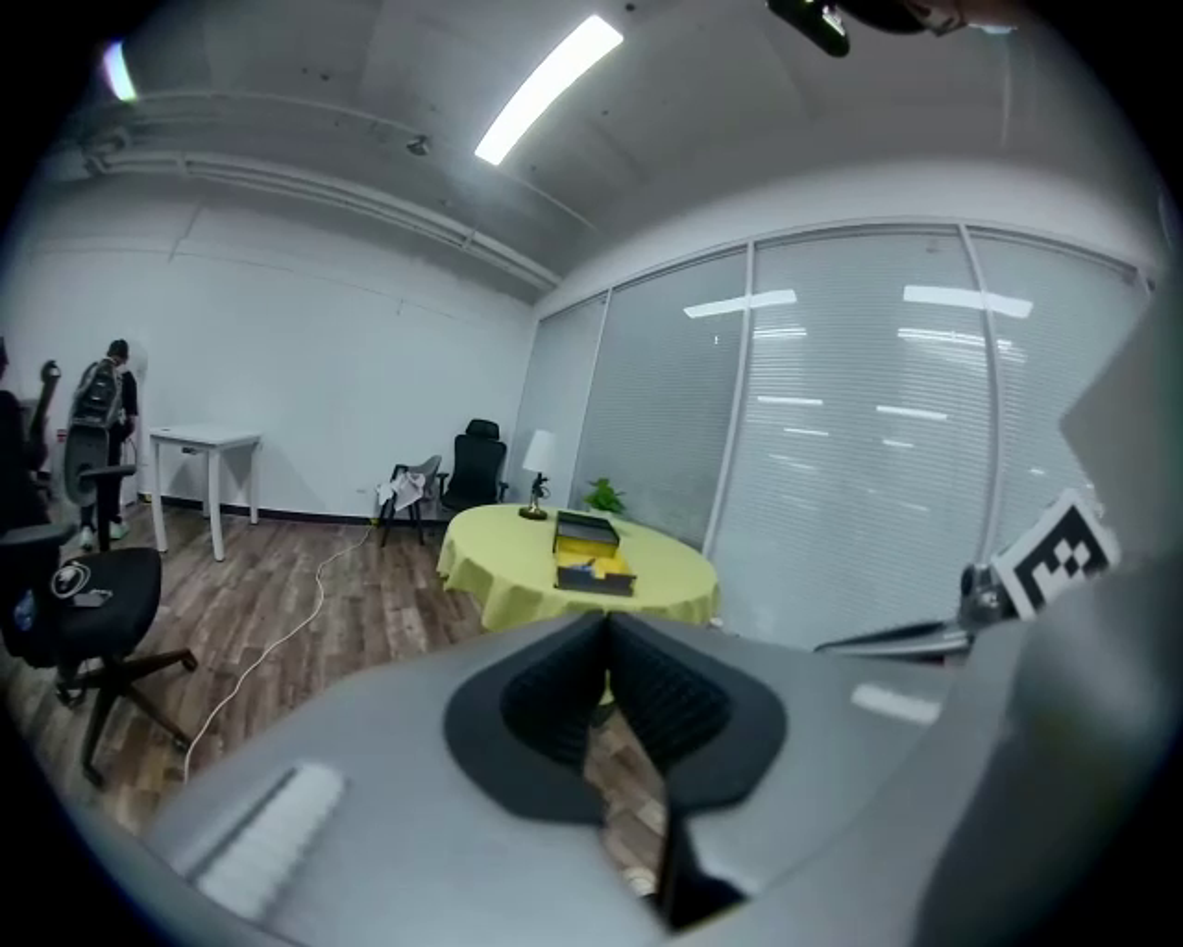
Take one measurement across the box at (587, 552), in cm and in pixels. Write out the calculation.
Actual span ≈ 21.6 cm
Opposite edges: (552, 549), (620, 556)
Apparent span = √((620 − 552)² + (556 − 549)²) = 68 px
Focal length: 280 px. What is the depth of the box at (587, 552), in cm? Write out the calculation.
Distance from the camera = focal length × actual span ÷ apparent span = 280 × 21.6 ÷ 68 = 88.9 cm
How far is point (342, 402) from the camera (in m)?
1.926
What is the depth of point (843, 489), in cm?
86.0
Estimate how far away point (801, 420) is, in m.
1.004
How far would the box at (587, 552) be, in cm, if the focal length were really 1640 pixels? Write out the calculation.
Distance from the camera = focal length × actual span ÷ apparent span = 1640 × 21.6 ÷ 68 = 520.9 cm
